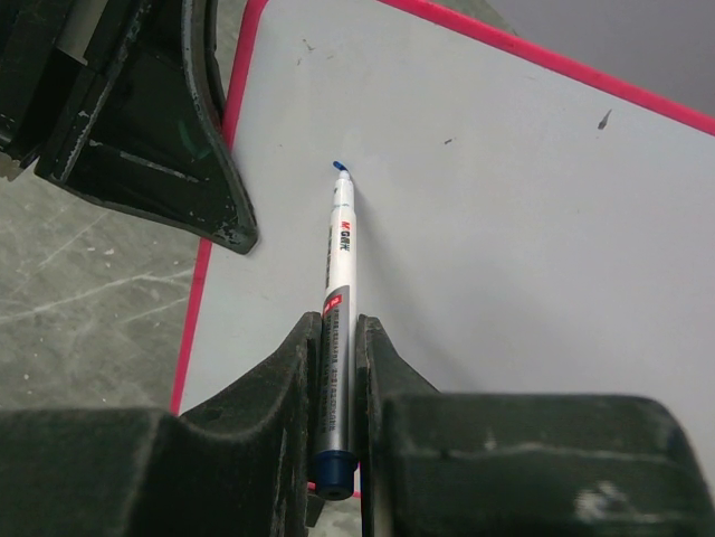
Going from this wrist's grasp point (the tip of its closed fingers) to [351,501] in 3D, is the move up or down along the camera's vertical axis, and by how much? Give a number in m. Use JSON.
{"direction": "down", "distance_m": 0.156}

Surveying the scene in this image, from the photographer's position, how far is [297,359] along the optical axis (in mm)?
107

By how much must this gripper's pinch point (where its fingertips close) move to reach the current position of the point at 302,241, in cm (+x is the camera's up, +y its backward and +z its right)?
(3.1, -8.1, -2.2)

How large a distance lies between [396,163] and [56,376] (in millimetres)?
287

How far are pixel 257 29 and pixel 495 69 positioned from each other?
91 mm

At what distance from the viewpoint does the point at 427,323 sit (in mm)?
257

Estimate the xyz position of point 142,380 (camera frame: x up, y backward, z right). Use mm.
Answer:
(-81, -350, -155)

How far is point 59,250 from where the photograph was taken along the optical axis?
14.29 inches

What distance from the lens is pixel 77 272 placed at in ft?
1.185

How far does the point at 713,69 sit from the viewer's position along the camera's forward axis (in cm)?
44.2

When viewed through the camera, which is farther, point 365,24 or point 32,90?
point 365,24

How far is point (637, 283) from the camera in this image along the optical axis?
0.238 meters

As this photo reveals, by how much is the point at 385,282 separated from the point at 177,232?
0.219m

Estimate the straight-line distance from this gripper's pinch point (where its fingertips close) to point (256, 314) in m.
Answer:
0.118

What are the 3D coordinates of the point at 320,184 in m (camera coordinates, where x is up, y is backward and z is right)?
(0.037, -0.213, -0.016)

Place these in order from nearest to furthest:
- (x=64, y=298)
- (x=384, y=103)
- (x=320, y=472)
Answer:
(x=320, y=472) < (x=384, y=103) < (x=64, y=298)

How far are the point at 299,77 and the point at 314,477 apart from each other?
145 millimetres

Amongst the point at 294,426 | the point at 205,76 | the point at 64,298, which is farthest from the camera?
the point at 64,298

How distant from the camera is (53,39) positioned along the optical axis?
13.8 cm

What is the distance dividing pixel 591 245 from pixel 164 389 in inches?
11.69

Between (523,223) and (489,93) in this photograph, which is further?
(523,223)

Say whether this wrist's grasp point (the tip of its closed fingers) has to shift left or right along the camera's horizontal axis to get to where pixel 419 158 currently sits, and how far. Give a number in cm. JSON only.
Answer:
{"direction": "right", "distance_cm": 3.0}

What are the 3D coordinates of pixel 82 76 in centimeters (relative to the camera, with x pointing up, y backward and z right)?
(6.0, -15.1, -8.6)

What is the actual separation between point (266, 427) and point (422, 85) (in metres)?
0.157

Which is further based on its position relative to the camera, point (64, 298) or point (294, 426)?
point (64, 298)

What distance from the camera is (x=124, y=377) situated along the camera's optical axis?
348 mm

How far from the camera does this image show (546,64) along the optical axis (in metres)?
0.181
